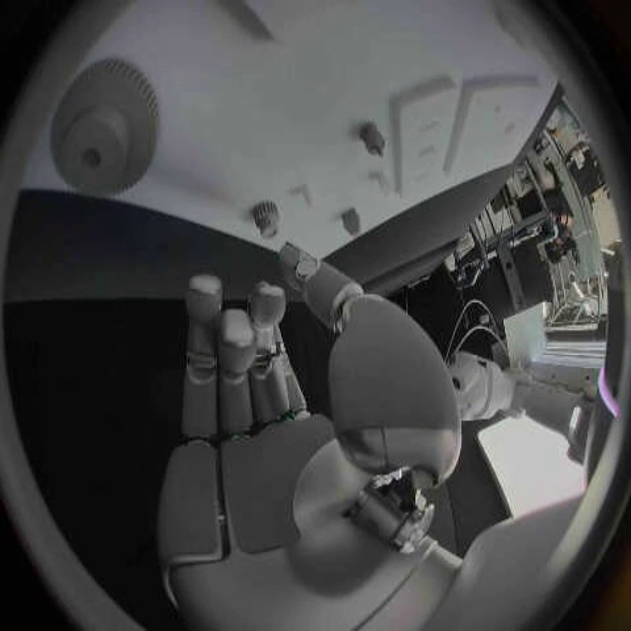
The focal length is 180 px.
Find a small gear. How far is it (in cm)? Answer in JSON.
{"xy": [268, 217], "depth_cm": 13.6}
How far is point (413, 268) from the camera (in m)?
0.812
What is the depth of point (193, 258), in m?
0.162
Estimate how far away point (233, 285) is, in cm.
26.7
